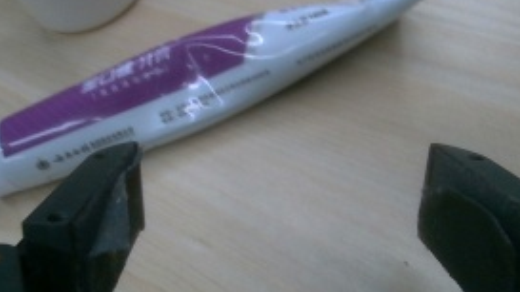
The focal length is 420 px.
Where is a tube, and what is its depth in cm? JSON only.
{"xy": [202, 77], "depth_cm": 16.1}
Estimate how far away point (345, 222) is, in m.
0.139
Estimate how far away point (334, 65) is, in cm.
17.9
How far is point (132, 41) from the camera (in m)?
0.219
